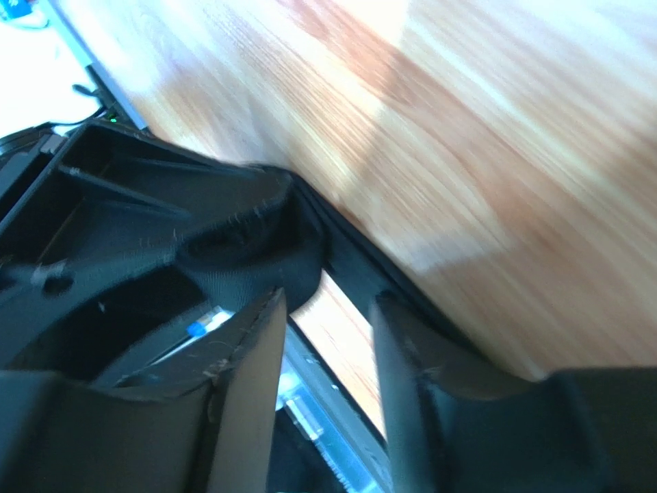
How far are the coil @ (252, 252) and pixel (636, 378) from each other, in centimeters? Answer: Approximately 13.0 cm.
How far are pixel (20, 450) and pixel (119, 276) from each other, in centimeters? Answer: Approximately 12.0 cm.
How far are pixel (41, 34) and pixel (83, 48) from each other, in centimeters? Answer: Approximately 7.1 cm.
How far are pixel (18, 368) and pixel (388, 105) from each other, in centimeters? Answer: Approximately 15.3 cm.
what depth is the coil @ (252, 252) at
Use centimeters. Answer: It's roughly 15.4 cm from the lens.
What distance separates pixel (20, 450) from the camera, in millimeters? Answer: The depth is 31 mm.
